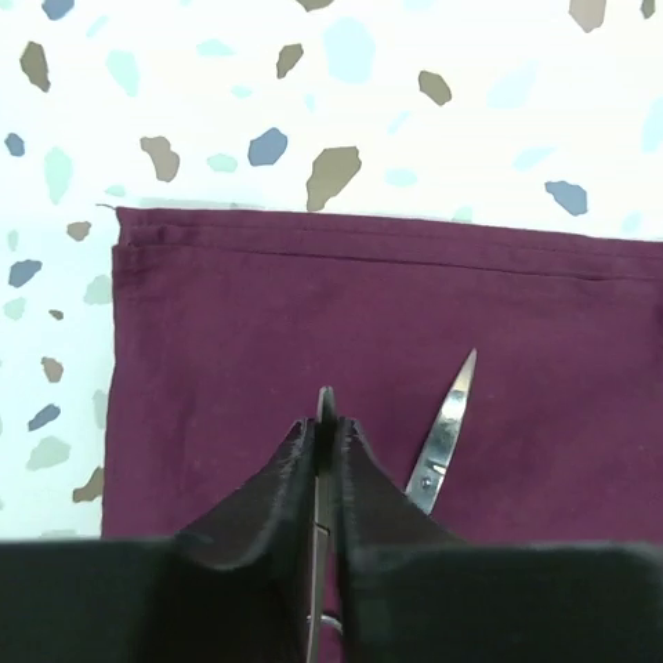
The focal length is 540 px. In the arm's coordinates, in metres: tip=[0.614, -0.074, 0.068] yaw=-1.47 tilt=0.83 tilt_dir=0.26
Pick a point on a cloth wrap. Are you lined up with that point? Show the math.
Cloth wrap: pixel (600, 359)
Spot straight below the gripper: (355, 402)
Offset right in the image ≈ 0.081 m
Offset up in the image ≈ 0.016 m
Image right, in the arm's axes = (cos(yaw), sin(yaw)) = (cos(-1.47), sin(-1.47)) = (0.101, -0.995)
Image up, in the arm's axes = (-sin(yaw), cos(yaw)) = (0.995, 0.101)
Move = offset right · image right + offset up · image up = 0.081 · (0.101, -0.995) + 0.016 · (0.995, 0.101) = (0.024, -0.079) m
Target = tip + move = (0.614, -0.074) + (0.024, -0.079) = (0.638, -0.153) m
Distance to move = √(0.024² + (-0.079)²) = 0.083 m
Lined up (within 0.02 m)? 0.083 ≥ 0.02, so no
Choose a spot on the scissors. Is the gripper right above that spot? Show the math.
Scissors: pixel (446, 433)
Spot straight below the gripper: (355, 402)
Offset right in the image ≈ 0.031 m
Offset up in the image ≈ -0.009 m
Image right, in the arm's axes = (cos(yaw), sin(yaw)) = (cos(-1.47), sin(-1.47)) = (0.101, -0.995)
Image up, in the arm's axes = (-sin(yaw), cos(yaw)) = (0.995, 0.101)
Move = offset right · image right + offset up · image up = 0.031 · (0.101, -0.995) + (-0.009) · (0.995, 0.101) = (-0.006, -0.032) m
Target = tip + move = (0.614, -0.074) + (-0.006, -0.032) = (0.608, -0.106) m
Distance to move = √((-0.006)² + (-0.032)²) = 0.033 m
Lined up (within 0.02 m)? 0.033 ≥ 0.02, so no
